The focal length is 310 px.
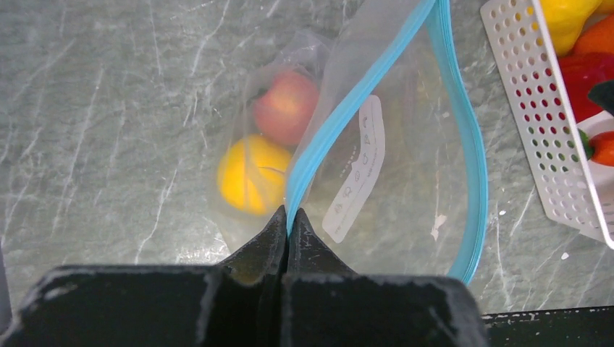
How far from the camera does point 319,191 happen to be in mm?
365

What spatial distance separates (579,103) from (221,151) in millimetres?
360

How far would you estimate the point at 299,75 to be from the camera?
1.112 ft

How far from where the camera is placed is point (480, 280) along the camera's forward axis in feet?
1.286

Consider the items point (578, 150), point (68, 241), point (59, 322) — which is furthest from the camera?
point (68, 241)

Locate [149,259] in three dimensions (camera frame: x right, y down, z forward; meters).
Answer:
(-0.182, 0.098, 0.360)

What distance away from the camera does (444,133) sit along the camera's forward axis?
0.365 m

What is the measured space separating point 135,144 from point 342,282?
1.206 ft

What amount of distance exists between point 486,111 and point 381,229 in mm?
186

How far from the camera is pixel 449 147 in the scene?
1.206 feet

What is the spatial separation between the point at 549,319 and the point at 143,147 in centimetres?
54.9

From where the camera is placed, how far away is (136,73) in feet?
1.095

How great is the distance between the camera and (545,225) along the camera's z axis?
389 millimetres

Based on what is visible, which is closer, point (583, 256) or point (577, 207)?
point (577, 207)

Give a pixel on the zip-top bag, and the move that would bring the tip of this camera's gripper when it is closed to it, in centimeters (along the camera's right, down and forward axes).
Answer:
[405,181], offset (12.4, -1.0, 22.0)

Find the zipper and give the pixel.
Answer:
(362,94)

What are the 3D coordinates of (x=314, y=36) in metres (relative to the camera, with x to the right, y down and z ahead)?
(0.009, -0.153, 0.342)

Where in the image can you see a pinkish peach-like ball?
[286,107]

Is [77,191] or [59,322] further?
[77,191]

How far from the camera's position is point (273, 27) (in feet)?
1.107
